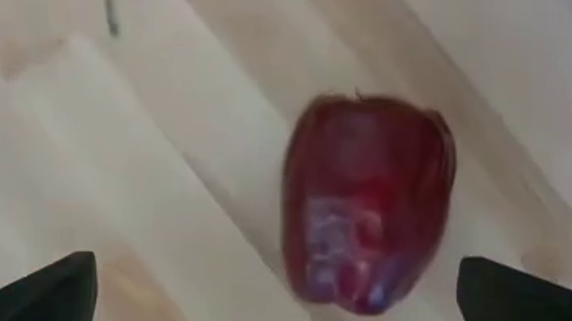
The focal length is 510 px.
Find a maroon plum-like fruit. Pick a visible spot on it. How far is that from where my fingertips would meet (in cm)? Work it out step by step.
Where the fingertips would meet: at (281, 275), depth ≈ 11.0 cm
Maroon plum-like fruit: at (372, 158), depth ≈ 17.0 cm
Forward = object depth − fingertip depth = 17.0 − 11.0 = 6.0 cm
Right of the fingertips ≈ 3.6 cm
Down from the fingertips ≈ -2.8 cm
Distance = √(forward² + right² + down²) = √(6.0² + 3.6² + (-2.8)²) = 7.5 cm
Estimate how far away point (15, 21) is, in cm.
23.5
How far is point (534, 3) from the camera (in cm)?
23.1
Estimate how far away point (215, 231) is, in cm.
23.0
